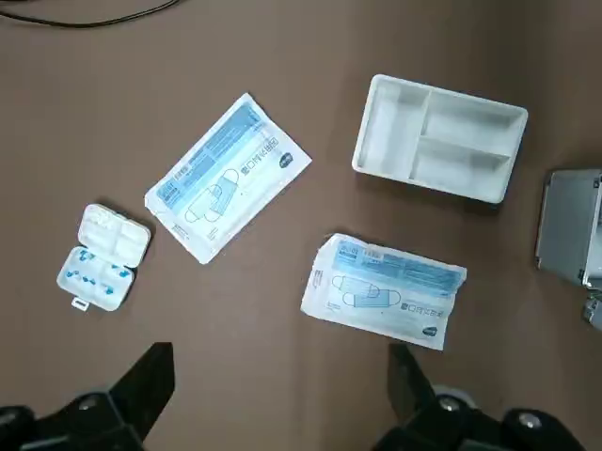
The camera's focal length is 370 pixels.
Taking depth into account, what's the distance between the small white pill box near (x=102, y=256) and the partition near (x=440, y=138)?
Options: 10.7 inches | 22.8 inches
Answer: 22.8 inches
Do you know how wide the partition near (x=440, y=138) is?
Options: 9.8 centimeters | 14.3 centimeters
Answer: 14.3 centimeters
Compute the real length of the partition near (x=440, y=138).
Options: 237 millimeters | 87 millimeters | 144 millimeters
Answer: 237 millimeters
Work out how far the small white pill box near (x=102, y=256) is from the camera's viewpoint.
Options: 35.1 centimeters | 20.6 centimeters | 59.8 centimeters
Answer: 59.8 centimeters
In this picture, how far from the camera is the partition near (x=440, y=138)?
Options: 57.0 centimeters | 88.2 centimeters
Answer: 57.0 centimeters
